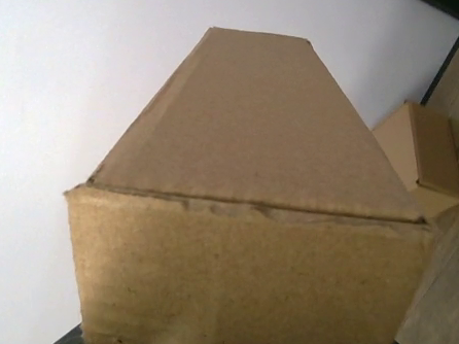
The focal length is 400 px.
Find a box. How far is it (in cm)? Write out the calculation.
Position in the image: (251, 238)
Edges: (71, 232), (430, 232)
Size in pixels = 430 - 71 = 359 px
Physical size: about 4.9 cm
Distance from the camera = focal length * physical size / size in pixels = 400 * 4.9 / 359 = 5.5 cm
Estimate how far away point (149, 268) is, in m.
0.058
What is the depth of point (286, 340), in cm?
6.1
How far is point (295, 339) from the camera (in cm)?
6.1
